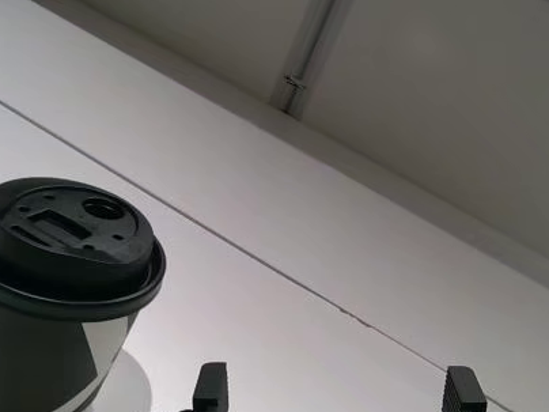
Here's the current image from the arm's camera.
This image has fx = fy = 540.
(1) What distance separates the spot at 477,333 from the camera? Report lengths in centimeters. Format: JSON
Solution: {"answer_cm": 56.0}
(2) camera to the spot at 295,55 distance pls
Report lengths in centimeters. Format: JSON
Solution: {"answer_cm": 95.5}
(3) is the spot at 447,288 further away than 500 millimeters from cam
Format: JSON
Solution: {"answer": true}
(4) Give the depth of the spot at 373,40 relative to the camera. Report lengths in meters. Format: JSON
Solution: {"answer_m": 0.906}
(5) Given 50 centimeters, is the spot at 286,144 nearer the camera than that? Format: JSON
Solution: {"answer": false}
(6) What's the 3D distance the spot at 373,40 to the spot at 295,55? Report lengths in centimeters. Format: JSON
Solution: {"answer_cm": 13.8}
